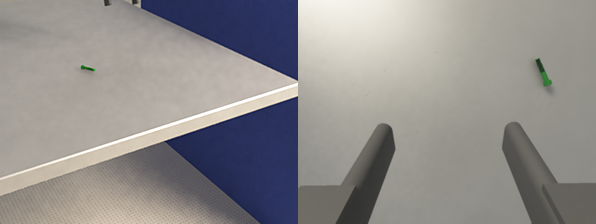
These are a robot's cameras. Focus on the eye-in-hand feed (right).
how much do i slide the jaws over and up or down so they're lined up on the bolt
11.1 cm right / 0.2 cm up

Looking at this photo, what's the depth of the bolt?
approx. 22.6 cm

